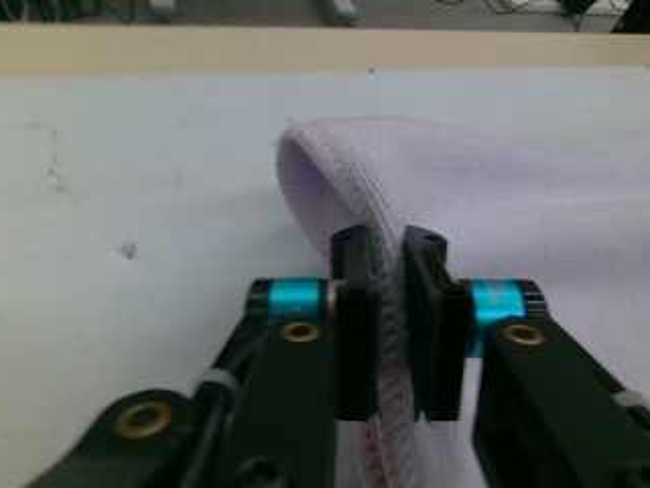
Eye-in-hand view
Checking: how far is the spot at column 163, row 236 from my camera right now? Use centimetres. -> 14.7 cm.
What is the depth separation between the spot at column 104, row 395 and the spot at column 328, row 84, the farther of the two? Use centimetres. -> 9.7 cm.
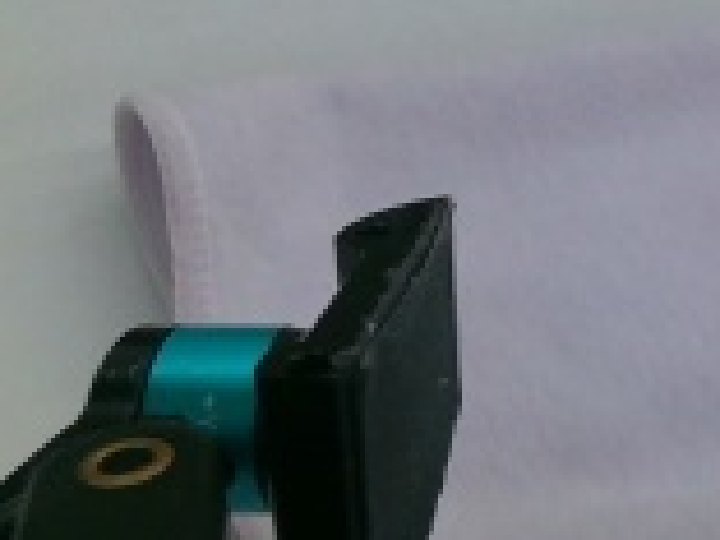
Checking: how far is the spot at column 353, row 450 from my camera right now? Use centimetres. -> 7.1 cm.
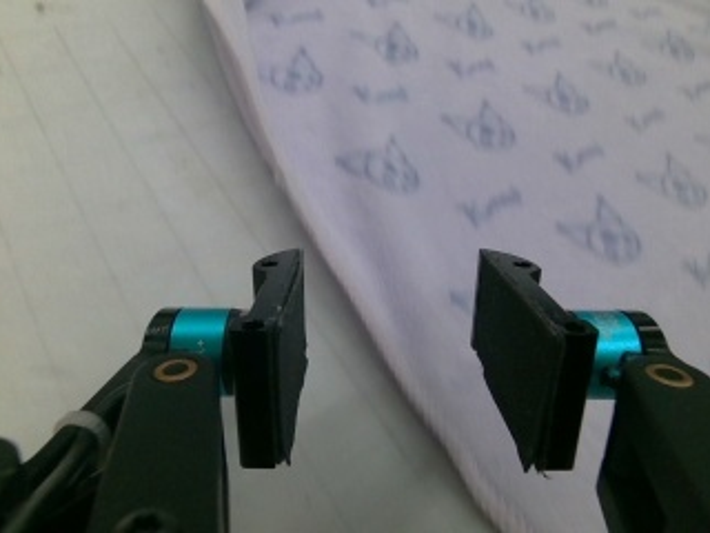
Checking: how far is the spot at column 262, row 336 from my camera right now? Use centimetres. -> 6.9 cm.
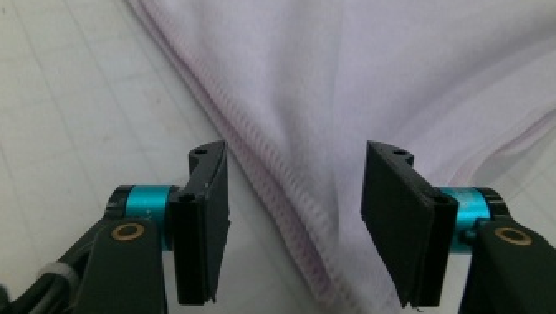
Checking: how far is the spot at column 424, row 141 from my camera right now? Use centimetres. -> 15.8 cm.
